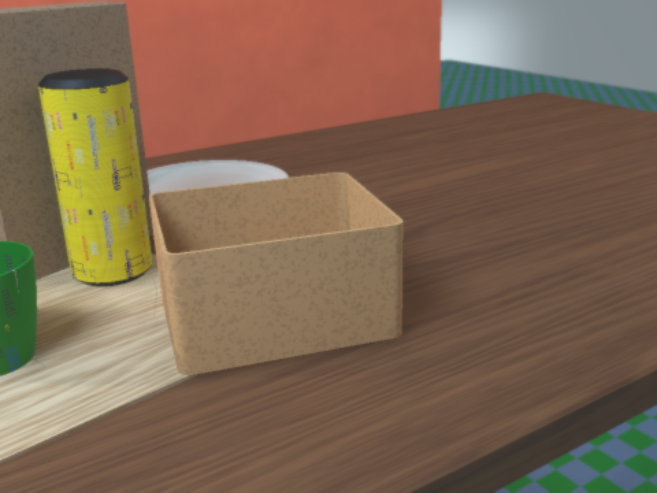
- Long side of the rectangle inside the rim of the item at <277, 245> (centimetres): 12
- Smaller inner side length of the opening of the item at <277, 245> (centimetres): 10
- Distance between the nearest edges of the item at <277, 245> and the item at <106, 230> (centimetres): 3
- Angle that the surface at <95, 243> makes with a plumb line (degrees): 0
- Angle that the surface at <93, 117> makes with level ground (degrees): 90
